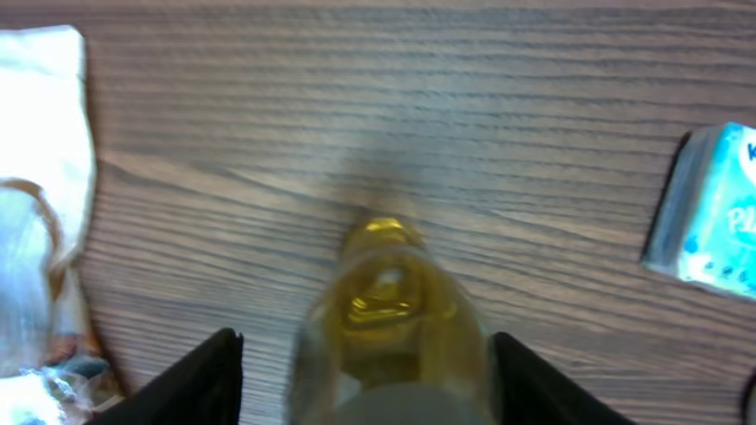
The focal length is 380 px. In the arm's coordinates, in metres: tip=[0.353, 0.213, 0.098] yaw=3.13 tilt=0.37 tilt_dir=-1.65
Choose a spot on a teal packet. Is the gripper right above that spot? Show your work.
Teal packet: pixel (702, 242)
Spot straight below the gripper: (369, 266)
Gap right in the picture: about 0.151 m
Gap up in the picture: about 0.016 m
Picture right, in the arm's axes = (cos(yaw), sin(yaw)) = (cos(3.13), sin(3.13)) = (-1.000, 0.012)
Picture up, in the arm's axes = (-sin(yaw), cos(yaw)) = (-0.012, -1.000)
Move = gap right * picture right + gap up * picture up = 0.151 * (-1.000, 0.012) + 0.016 * (-0.012, -1.000) = (-0.151, -0.014) m
Target = tip + move = (0.353, 0.213) + (-0.151, -0.014) = (0.202, 0.199) m
Length of the move = sqrt((-0.151)^2 + (-0.014)^2) = 0.152 m
Lined up (within 0.02 m)? 0.152 >= 0.02, so no
